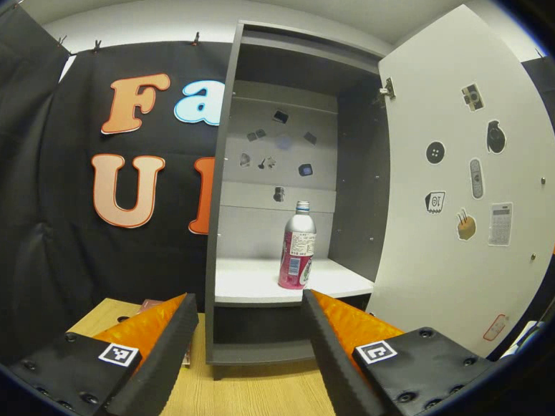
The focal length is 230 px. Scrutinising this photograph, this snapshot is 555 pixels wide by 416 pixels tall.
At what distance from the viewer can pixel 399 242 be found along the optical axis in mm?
396

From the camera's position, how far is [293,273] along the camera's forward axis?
1.449ft

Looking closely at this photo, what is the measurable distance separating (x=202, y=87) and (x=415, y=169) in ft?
2.64

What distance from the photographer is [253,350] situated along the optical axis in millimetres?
442

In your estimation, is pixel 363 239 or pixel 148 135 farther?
pixel 148 135

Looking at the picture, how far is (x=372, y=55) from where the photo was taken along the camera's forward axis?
416 mm

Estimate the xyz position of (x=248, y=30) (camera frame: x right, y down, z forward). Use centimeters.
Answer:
(-4.6, -43.8, 35.4)

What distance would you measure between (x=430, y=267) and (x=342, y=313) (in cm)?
28.8

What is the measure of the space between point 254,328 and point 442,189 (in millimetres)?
570

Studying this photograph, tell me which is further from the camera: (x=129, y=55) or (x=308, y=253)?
(x=129, y=55)

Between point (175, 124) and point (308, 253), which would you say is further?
point (175, 124)

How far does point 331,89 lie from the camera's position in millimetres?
620

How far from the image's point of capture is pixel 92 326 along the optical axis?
47.4 centimetres

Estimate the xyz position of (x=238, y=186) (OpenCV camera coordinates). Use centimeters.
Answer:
(-10.9, -6.9, 63.8)

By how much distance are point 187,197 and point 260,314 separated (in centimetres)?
50.1

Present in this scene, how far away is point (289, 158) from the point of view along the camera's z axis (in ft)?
2.21

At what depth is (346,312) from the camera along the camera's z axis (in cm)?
12.1
